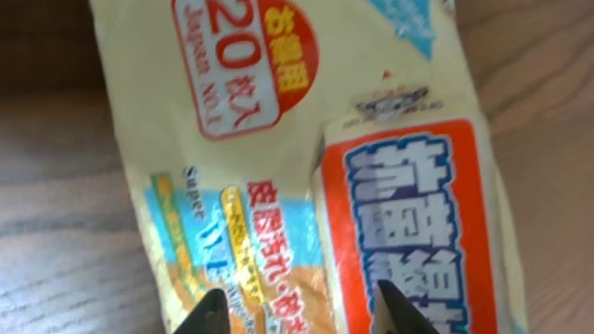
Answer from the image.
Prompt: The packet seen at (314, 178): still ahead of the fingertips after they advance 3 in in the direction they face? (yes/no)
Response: no

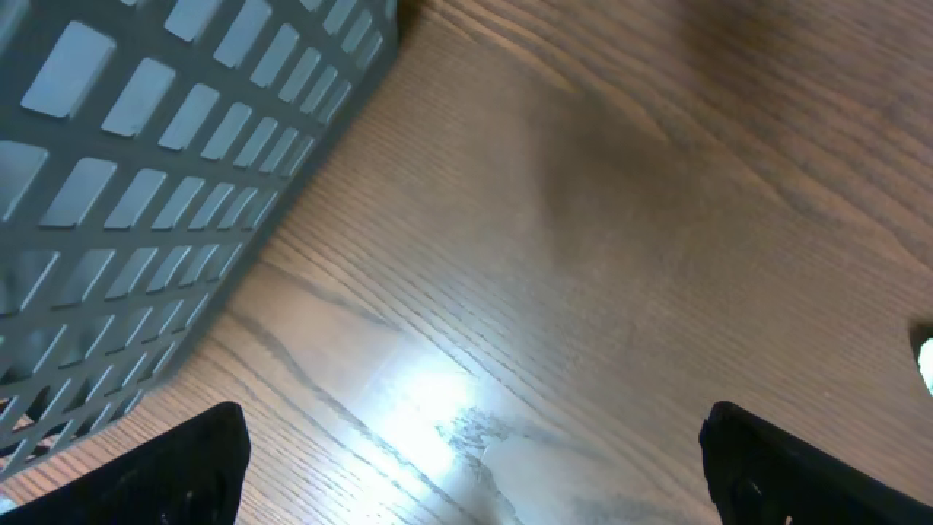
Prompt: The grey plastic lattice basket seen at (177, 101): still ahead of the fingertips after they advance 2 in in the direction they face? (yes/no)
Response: yes

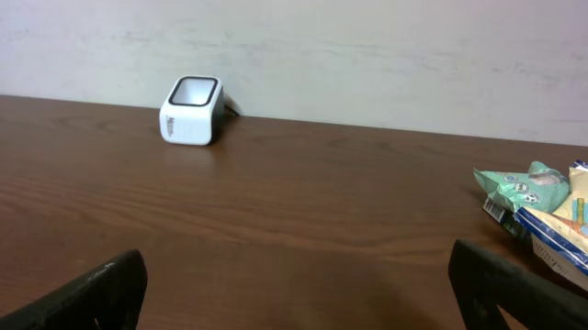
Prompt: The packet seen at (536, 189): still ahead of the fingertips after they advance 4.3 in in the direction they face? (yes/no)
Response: yes

